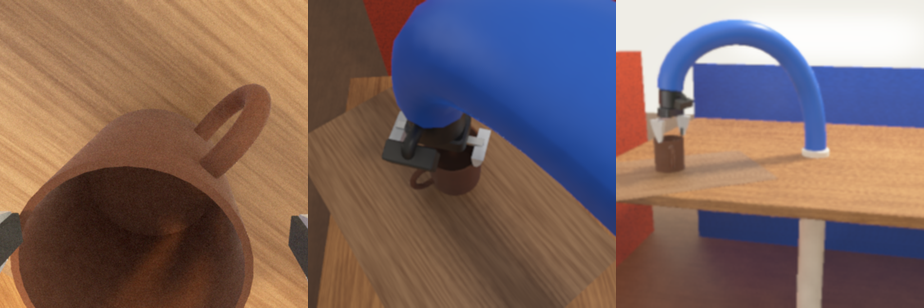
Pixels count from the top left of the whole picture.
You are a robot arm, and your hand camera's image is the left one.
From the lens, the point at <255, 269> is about 216 mm away.
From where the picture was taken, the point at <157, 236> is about 208 mm away.
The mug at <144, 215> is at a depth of 206 mm.
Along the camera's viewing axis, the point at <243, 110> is 114 mm out.
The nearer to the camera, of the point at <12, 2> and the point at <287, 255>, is the point at <12, 2>.
